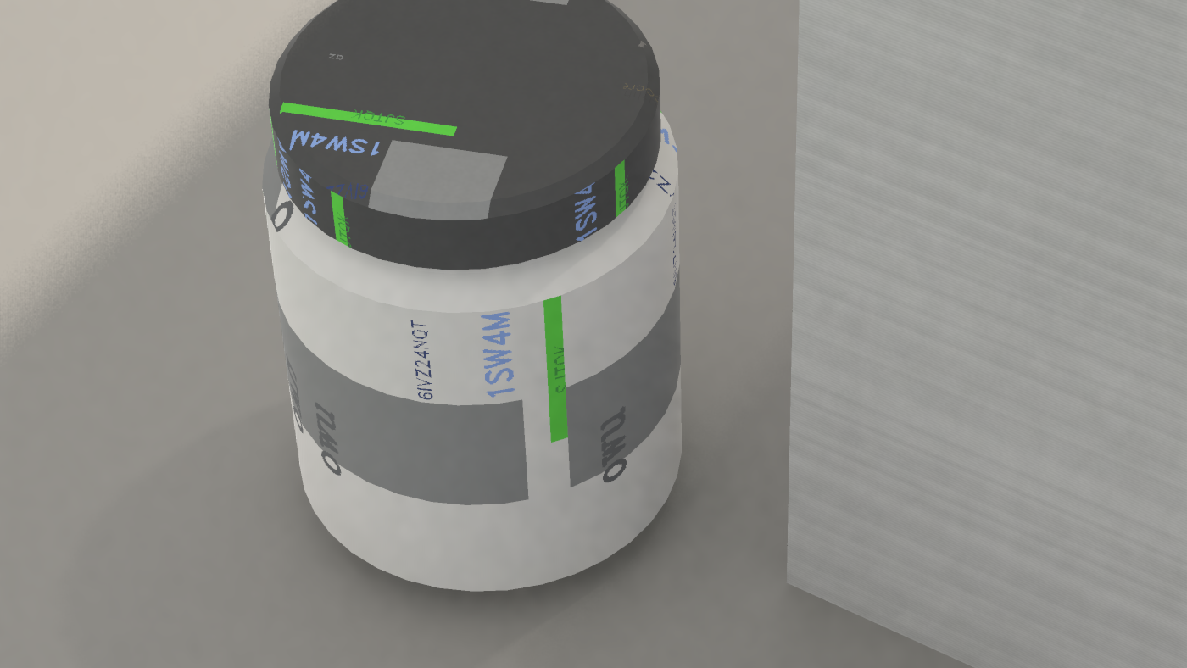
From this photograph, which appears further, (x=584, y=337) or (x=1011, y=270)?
(x=584, y=337)

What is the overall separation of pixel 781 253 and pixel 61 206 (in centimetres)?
14.8

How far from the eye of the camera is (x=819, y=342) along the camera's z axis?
54.2 cm

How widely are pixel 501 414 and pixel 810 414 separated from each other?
5.3 cm

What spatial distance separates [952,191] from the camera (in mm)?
501

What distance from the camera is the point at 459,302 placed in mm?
533

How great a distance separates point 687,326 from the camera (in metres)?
0.637

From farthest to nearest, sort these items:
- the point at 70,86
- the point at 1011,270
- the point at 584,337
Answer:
the point at 70,86
the point at 584,337
the point at 1011,270

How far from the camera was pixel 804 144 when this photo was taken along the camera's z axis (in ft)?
1.685

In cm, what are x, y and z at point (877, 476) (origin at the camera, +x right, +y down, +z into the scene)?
(4.8, 2.4, 55.6)

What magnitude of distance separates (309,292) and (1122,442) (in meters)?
0.137

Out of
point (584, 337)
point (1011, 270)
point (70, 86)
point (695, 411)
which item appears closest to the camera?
point (1011, 270)

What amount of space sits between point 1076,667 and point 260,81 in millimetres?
233

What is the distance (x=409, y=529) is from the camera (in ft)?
1.883

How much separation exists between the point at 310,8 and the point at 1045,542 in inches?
9.49

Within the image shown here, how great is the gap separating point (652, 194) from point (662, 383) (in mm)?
41

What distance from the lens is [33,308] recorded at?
64.6 centimetres

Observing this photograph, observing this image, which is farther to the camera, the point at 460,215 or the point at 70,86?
the point at 70,86

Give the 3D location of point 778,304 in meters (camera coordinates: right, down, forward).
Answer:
(0.036, -0.006, 0.640)

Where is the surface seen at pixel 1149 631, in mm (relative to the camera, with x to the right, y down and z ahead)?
(93, 50, 542)

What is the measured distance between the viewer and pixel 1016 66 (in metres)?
0.478

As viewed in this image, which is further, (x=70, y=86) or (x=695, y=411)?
(x=70, y=86)

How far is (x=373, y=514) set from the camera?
576 mm
